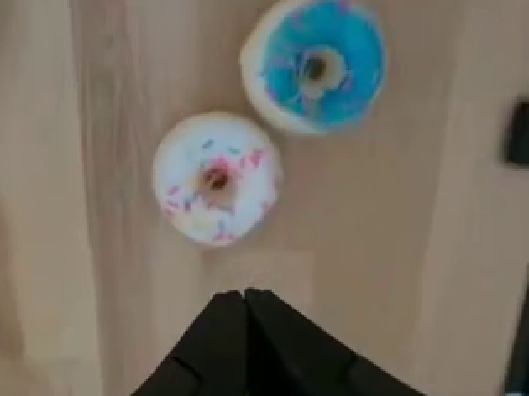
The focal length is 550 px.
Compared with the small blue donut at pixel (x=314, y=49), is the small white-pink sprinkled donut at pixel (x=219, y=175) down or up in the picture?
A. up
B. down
B.
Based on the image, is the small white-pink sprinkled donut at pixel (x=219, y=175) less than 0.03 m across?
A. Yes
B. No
B.
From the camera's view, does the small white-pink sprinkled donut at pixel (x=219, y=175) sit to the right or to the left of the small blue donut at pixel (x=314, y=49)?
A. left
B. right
A.
